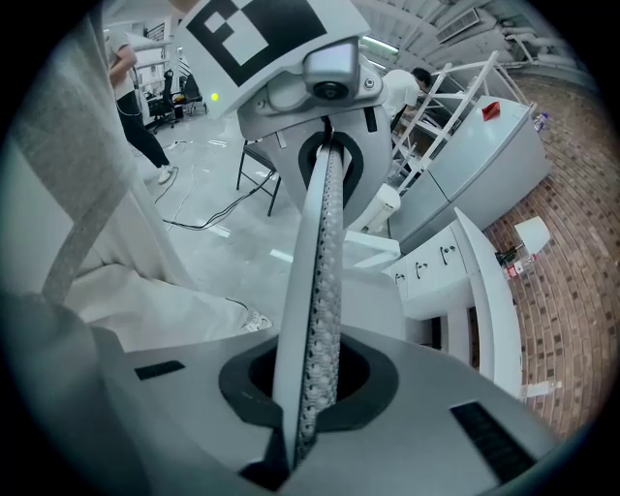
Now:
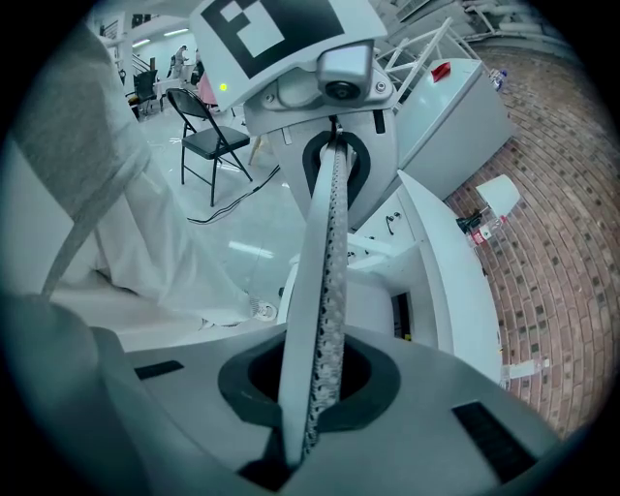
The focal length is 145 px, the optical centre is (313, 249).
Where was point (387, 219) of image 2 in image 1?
[442, 250]
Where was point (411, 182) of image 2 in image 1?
[462, 217]
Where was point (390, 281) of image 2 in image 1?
[434, 304]
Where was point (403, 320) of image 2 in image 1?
[435, 341]
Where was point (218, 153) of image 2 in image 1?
hidden
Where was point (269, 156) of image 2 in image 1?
hidden
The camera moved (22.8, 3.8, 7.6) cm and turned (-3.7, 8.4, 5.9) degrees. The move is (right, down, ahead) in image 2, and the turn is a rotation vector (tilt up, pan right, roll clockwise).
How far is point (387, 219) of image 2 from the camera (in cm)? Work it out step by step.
In image 1: (442, 250)
Lens distortion: too large to triangulate
Depth: about 64.6 cm
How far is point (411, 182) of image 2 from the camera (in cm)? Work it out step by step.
In image 1: (462, 217)
Lens distortion: too large to triangulate
Depth: about 55.8 cm
